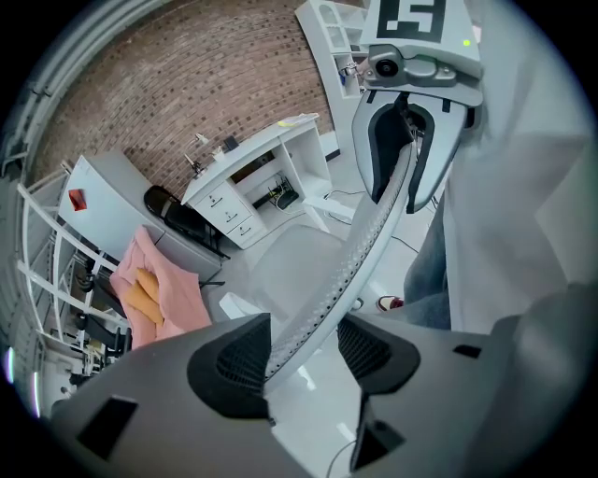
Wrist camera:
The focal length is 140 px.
The estimated depth of the spot at pixel (416,155) from the camera is 0.11 m.
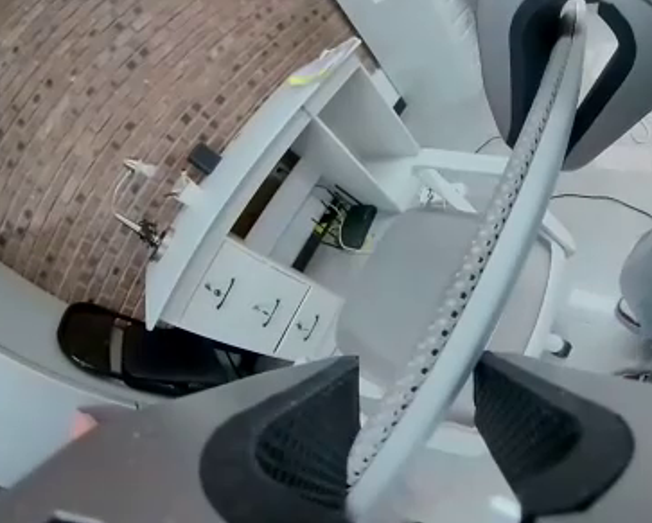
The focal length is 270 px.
The estimated depth of the spot at pixel (175,97) from the camera is 1.09 m.
